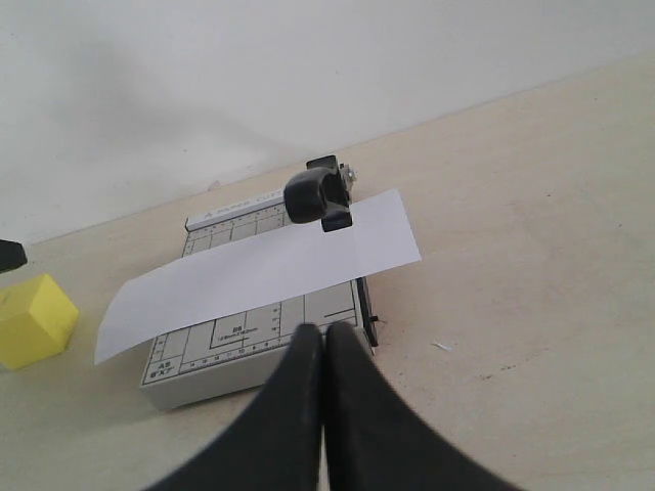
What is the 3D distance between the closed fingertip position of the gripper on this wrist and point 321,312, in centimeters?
26.5

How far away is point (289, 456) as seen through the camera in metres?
0.066

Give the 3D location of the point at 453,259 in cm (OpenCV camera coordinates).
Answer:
(11.0, 3.0, 43.5)

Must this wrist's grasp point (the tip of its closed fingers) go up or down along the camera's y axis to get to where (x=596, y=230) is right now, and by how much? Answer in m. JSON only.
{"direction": "up", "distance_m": 0.027}

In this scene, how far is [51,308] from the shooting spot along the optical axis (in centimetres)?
52.2

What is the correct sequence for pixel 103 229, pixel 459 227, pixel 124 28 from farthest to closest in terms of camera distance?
pixel 103 229, pixel 124 28, pixel 459 227

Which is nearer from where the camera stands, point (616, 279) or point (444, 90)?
point (616, 279)

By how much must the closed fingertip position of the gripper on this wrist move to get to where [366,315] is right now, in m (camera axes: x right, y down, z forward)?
(0.031, 0.035, 0.251)

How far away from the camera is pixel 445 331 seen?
37.7 cm

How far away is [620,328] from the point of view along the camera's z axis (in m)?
0.334

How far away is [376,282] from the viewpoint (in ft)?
1.457

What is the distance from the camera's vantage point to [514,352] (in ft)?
1.134

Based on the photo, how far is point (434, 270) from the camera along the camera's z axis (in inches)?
17.04

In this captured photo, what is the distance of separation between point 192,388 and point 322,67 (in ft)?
1.301

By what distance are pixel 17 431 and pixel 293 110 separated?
44.4cm

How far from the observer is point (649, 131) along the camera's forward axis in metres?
0.487

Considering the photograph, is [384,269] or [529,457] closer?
[529,457]

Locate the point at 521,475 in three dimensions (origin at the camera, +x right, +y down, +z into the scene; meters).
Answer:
(0.109, 0.140, 0.283)

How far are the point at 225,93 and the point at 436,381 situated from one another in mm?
437

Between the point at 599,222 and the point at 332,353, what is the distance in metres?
0.386

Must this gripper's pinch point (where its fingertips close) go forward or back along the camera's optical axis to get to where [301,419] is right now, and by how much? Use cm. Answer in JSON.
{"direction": "back", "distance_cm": 4.3}

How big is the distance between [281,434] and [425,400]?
290 mm

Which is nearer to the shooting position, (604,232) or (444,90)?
(604,232)

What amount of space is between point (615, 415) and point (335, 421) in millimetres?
274

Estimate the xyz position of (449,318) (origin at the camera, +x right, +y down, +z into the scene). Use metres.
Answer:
(0.095, 0.072, 0.386)

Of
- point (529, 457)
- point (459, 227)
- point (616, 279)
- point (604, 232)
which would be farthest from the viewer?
point (459, 227)

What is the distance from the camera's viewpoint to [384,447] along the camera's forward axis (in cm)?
6.9
